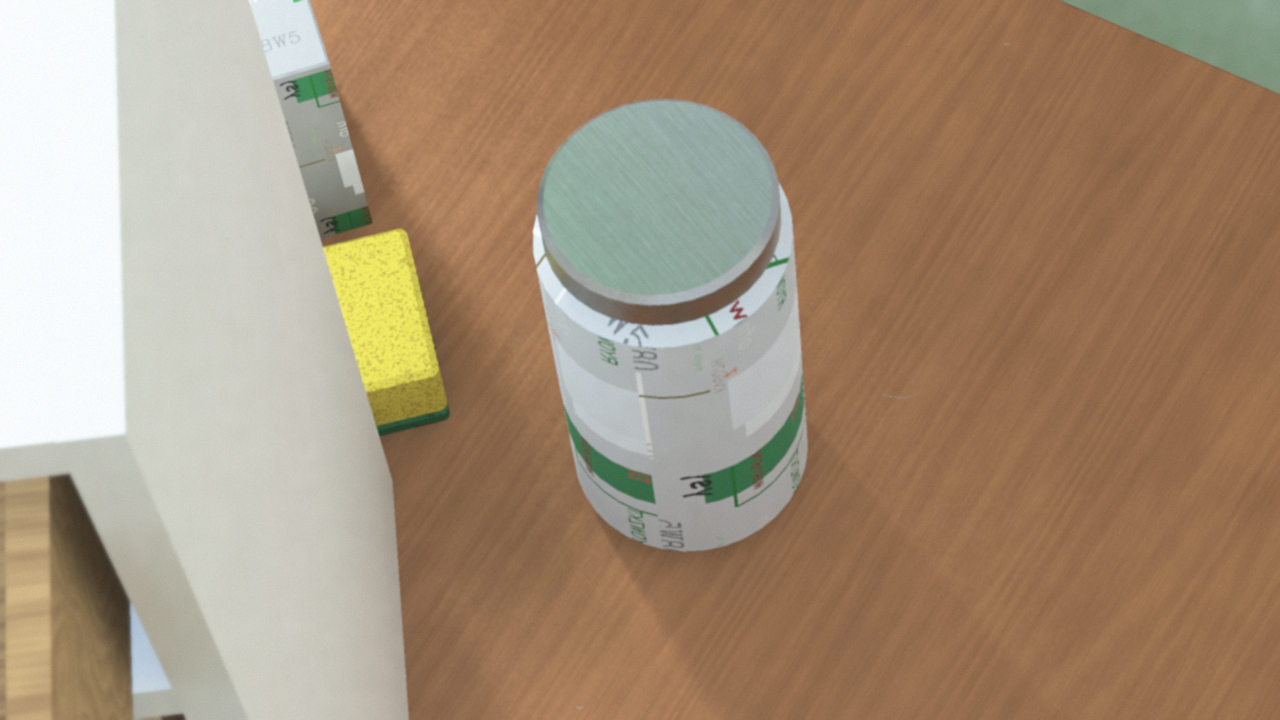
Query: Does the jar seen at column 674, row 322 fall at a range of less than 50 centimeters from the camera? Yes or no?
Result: No.
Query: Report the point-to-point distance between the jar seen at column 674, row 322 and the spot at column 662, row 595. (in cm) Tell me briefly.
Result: Roughly 14.1 centimeters.
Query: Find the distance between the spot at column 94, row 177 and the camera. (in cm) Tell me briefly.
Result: The depth is 61.9 centimeters.
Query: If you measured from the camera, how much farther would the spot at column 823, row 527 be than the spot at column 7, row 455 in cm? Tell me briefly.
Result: 45.8 centimeters.
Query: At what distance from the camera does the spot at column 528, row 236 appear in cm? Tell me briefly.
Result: About 111.4 centimeters from the camera.
